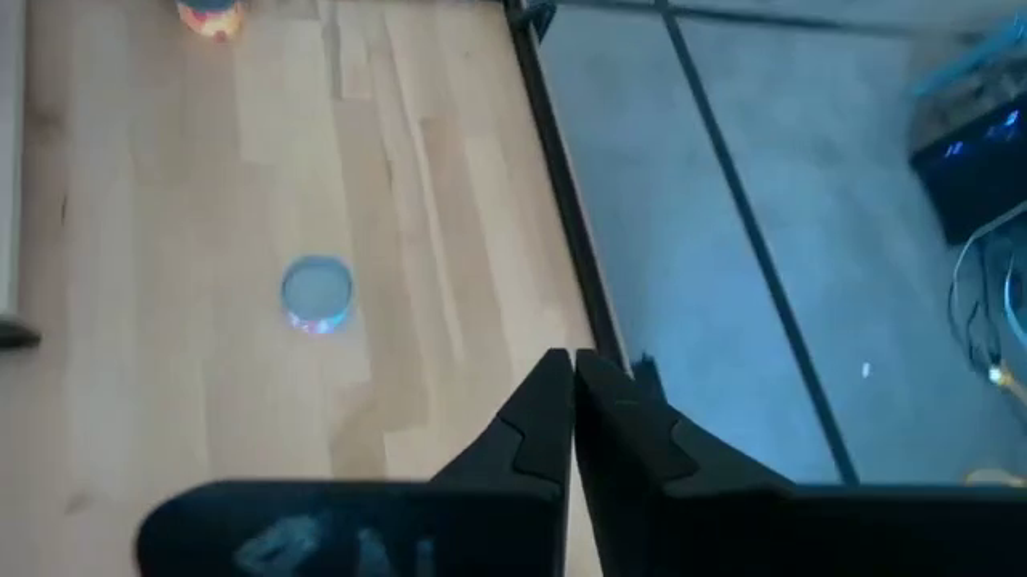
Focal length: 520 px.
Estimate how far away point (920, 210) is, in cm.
231.8
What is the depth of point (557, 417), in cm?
7.3
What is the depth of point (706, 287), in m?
1.767
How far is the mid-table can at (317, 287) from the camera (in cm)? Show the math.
True size: about 7.2 cm
Edge pixels: (317, 255), (317, 332)
Size in pixels = 332 - 255 = 77 px
Distance from the camera = focal length * true size / size in pixels = 520 * 7.2 / 77 = 48.6 cm
